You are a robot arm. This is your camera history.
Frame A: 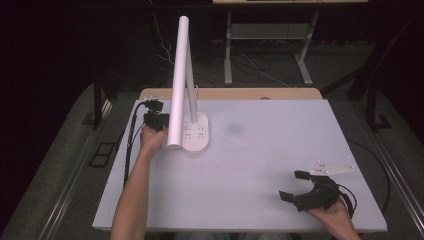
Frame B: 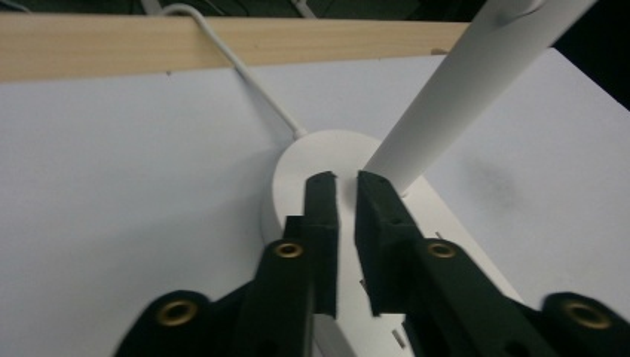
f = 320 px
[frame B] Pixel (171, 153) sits 18.1 centimetres from the camera.
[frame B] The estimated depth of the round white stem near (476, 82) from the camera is 9.9 centimetres.
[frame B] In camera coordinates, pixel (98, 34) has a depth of 24.5 centimetres.
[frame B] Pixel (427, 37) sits 42.4 centimetres from the camera.
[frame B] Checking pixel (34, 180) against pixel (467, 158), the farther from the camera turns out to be pixel (467, 158).
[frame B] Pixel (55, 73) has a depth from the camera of 21.5 centimetres.
